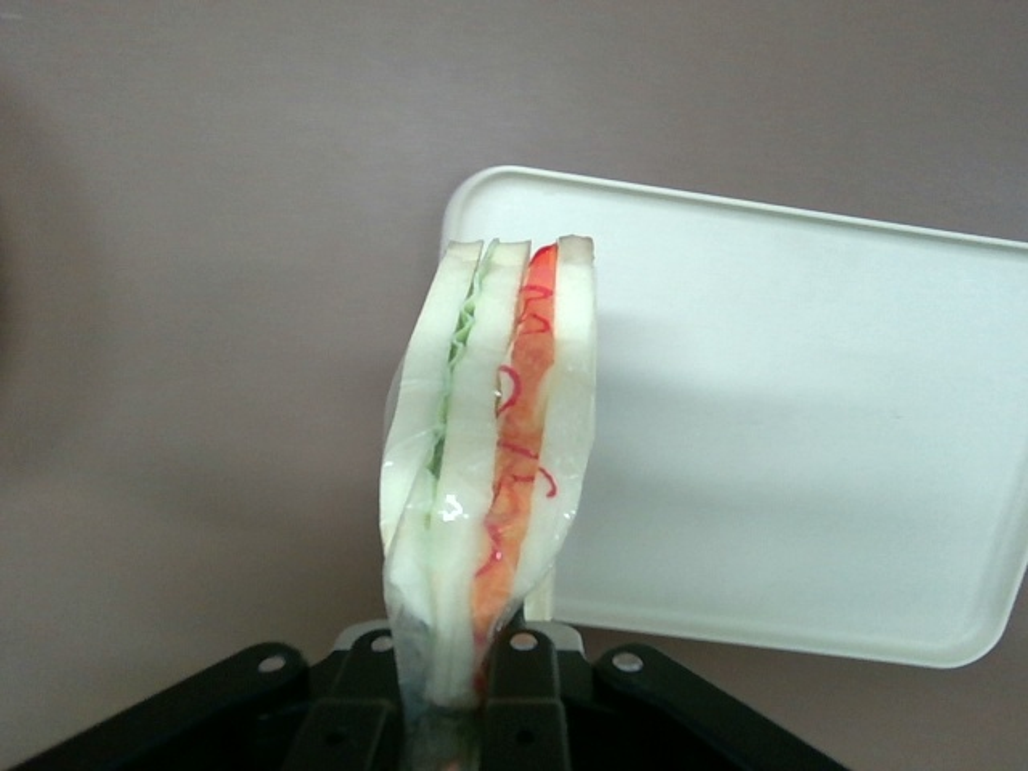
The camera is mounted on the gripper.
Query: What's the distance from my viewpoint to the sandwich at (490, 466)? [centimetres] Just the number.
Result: 14.0
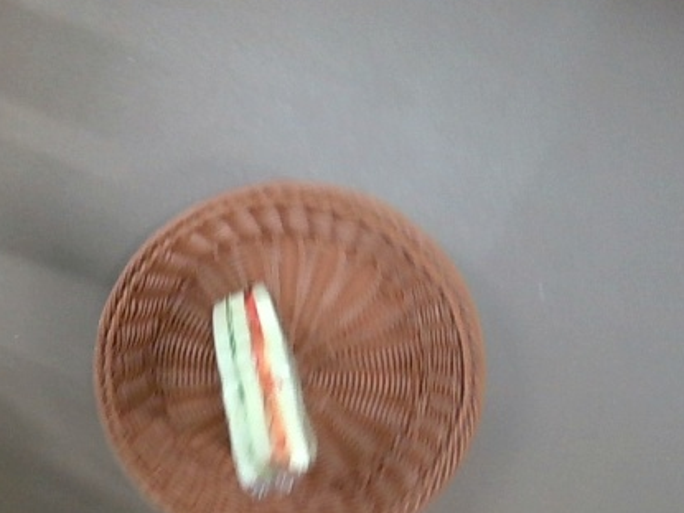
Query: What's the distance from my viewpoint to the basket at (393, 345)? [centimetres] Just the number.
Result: 51.0
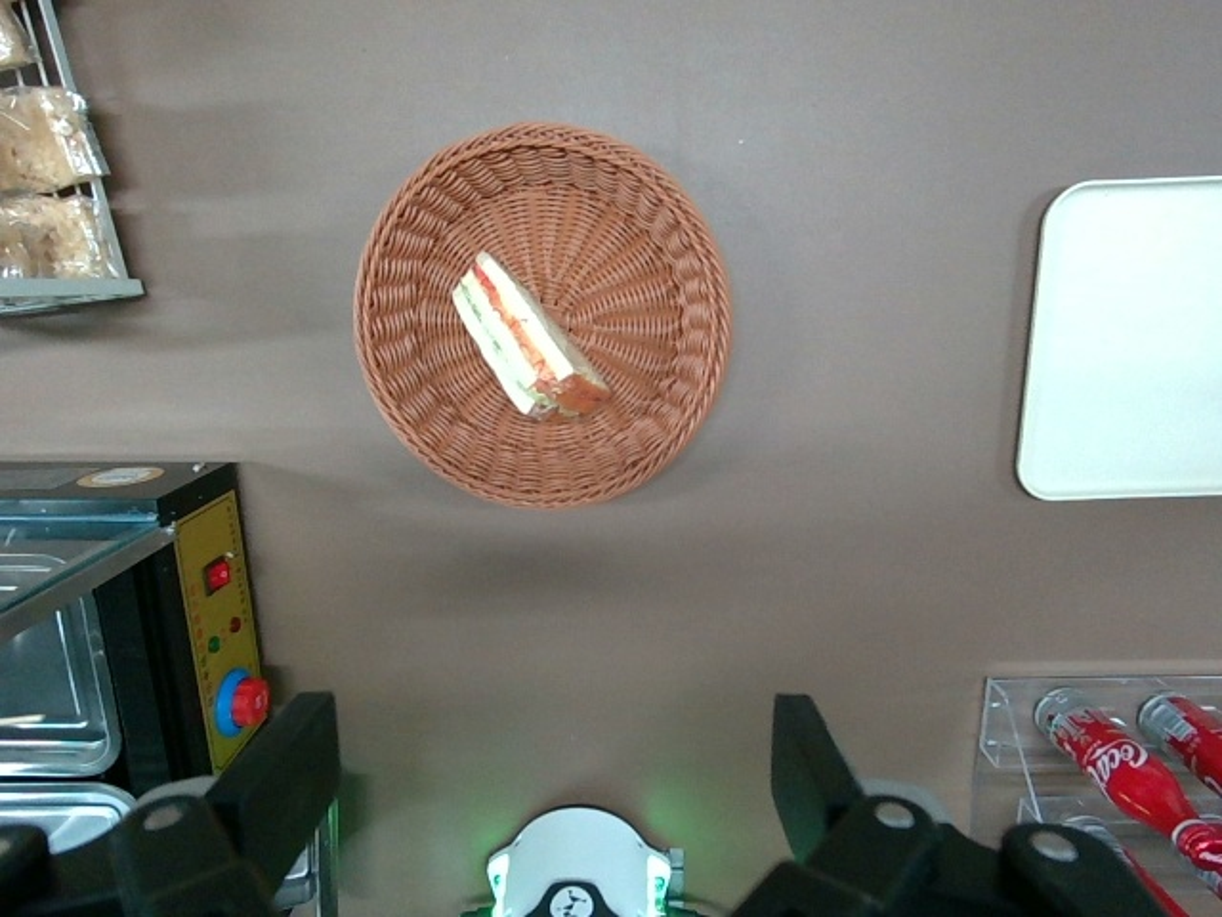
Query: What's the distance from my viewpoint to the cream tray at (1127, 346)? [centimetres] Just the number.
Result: 61.9
